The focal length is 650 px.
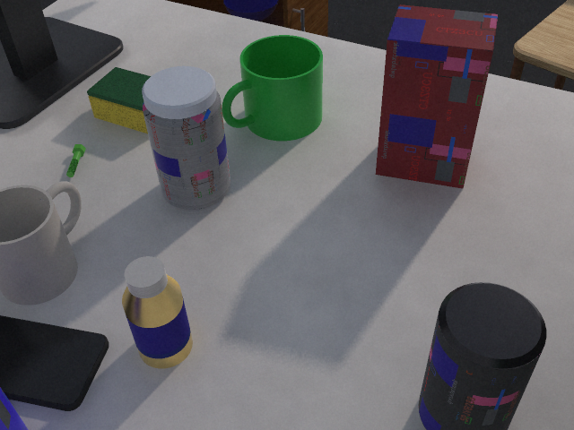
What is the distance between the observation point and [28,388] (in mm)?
516

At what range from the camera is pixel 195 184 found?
2.079 feet

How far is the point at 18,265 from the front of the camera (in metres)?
0.548

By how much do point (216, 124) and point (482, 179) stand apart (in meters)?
0.284

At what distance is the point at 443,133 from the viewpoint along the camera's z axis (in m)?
0.633

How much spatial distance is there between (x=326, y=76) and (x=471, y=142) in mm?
256

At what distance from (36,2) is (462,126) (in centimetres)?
53.5

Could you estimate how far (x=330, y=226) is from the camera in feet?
2.111

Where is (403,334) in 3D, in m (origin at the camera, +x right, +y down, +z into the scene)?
(0.098, 0.101, 0.552)

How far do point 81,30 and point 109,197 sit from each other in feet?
1.138

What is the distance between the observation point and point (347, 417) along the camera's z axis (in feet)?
1.643

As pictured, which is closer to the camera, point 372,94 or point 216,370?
point 216,370

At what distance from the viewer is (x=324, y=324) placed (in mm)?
561

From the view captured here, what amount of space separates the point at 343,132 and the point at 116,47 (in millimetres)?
347

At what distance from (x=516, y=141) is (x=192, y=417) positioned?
0.460 m

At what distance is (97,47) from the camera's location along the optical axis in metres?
0.879

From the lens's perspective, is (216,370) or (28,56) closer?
(216,370)

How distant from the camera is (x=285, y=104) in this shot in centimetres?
70.4

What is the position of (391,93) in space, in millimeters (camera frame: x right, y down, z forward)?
(98, -114, 618)

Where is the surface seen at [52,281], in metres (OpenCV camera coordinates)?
(-0.209, 0.059, 0.578)
